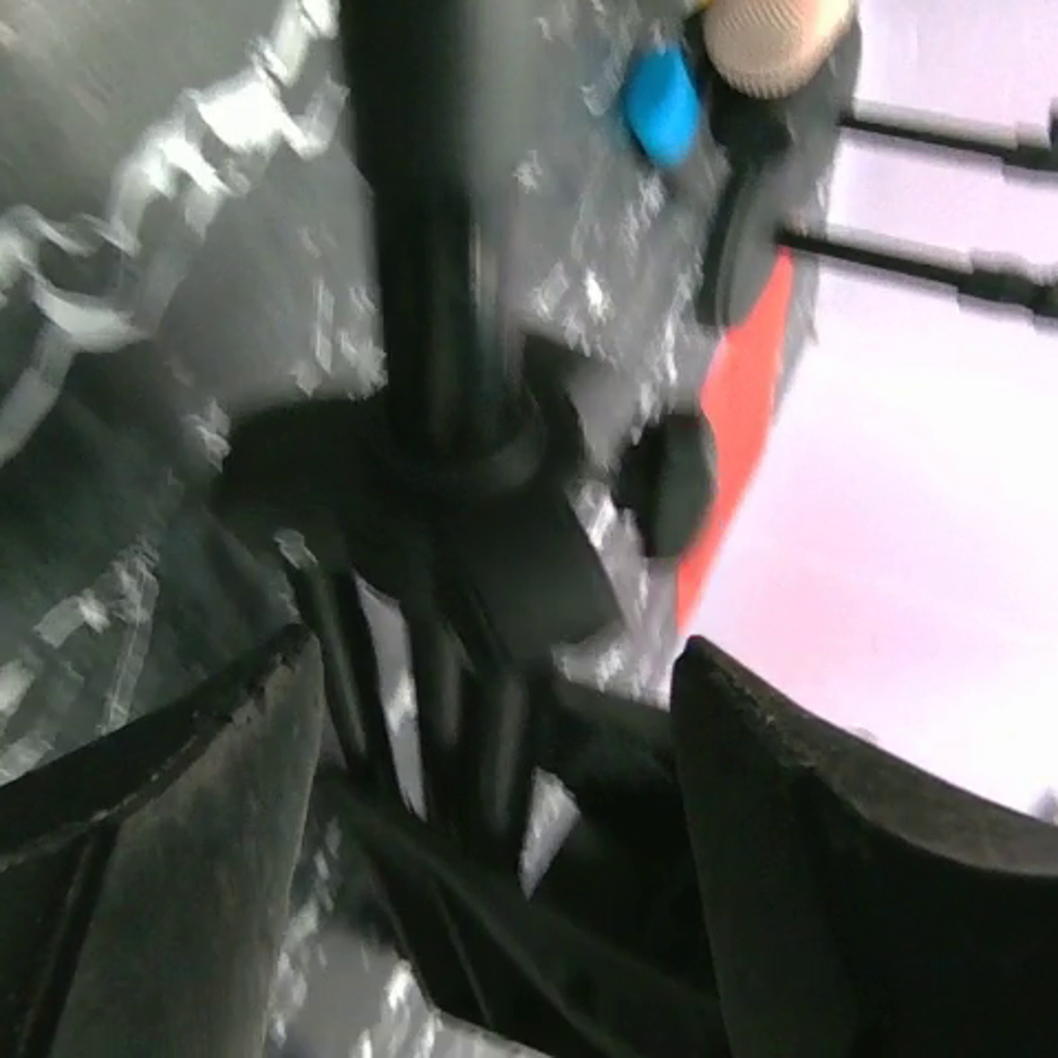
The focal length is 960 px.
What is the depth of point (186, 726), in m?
0.102
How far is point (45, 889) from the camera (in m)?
0.062
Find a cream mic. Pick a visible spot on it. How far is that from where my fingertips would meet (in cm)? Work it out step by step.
Where the fingertips would meet: pixel (492, 652), depth ≈ 14.9 cm
Cream mic: pixel (754, 56), depth ≈ 32.3 cm
Ahead = object depth - fingertip depth = 32.3 - 14.9 = 17.4 cm
Right of the fingertips ≈ 8.7 cm
Down from the fingertips ≈ -18.2 cm
Straight-line distance = √(ahead² + right² + down²) = √(17.4² + 8.7² + (-18.2)²) = 26.6 cm
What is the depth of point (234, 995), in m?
0.105
